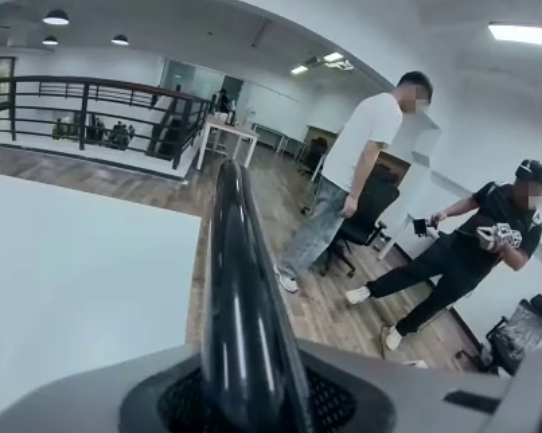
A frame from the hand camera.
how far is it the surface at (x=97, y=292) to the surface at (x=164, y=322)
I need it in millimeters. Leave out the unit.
109

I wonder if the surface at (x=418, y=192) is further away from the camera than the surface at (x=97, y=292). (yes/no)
yes

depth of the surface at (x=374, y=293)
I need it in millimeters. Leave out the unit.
1593

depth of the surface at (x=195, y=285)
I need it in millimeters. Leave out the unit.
1200

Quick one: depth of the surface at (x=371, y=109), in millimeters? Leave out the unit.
1145

